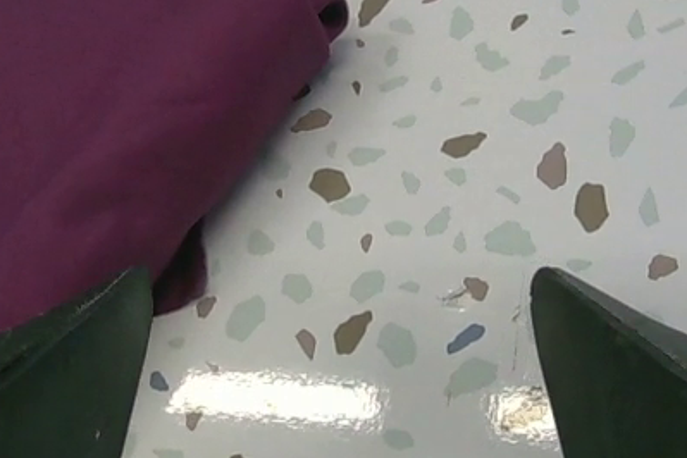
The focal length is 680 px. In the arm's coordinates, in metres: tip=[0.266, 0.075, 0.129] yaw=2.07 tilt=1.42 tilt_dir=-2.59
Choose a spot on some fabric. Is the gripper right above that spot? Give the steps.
Fabric: at (97, 105)
Going straight down, the gripper lands at: (462, 407)
Offset right in the image: about -0.135 m
Offset up in the image: about 0.127 m
Image right, in the arm's axes = (cos(yaw), sin(yaw)) = (cos(2.07), sin(2.07)) = (-0.479, 0.878)
Image up, in the arm's axes = (-sin(yaw), cos(yaw)) = (-0.878, -0.479)
Move = offset right * image right + offset up * image up = -0.135 * (-0.479, 0.878) + 0.127 * (-0.878, -0.479) = (-0.047, -0.179) m
Goal = tip + move = (0.266, 0.075) + (-0.047, -0.179) = (0.219, -0.104) m
Length of the move = sqrt((-0.047)^2 + (-0.179)^2) = 0.185 m
Lined up (within 0.02 m)? 0.185 >= 0.02, so no
